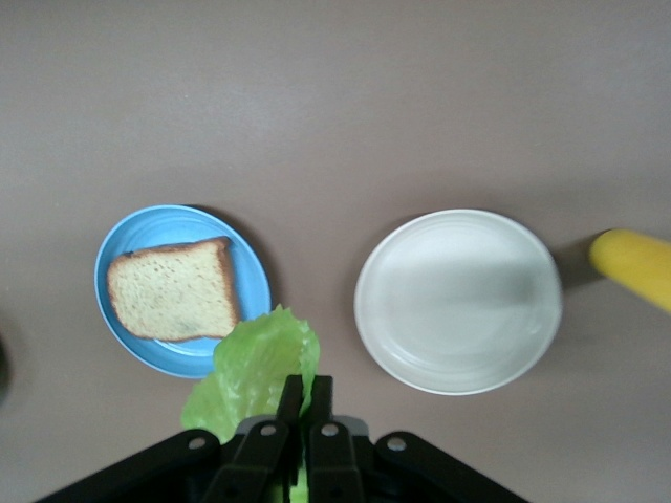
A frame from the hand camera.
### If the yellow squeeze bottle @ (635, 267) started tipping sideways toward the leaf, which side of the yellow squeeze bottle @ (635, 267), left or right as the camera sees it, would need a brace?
left

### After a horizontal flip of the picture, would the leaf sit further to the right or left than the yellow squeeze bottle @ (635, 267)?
right

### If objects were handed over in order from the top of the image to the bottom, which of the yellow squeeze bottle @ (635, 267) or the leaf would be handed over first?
the yellow squeeze bottle

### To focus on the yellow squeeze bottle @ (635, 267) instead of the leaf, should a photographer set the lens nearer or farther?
farther

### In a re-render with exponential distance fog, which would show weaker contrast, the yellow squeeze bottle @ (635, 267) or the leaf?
the yellow squeeze bottle

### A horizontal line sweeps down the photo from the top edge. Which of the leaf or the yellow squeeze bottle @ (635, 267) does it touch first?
the yellow squeeze bottle

